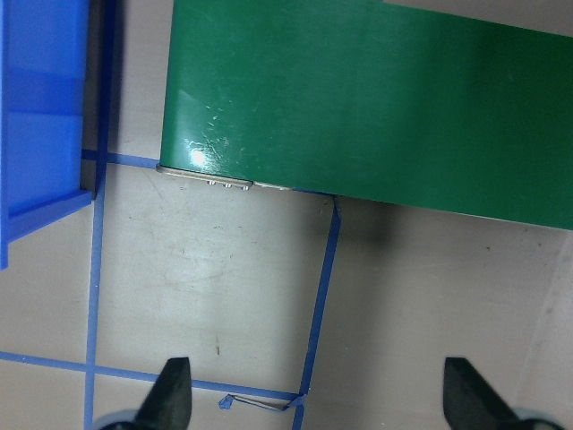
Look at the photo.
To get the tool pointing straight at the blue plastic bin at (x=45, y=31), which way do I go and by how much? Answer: 20 centimetres to the left / 18 centimetres up
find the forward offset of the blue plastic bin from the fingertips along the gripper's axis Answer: about 17 centimetres
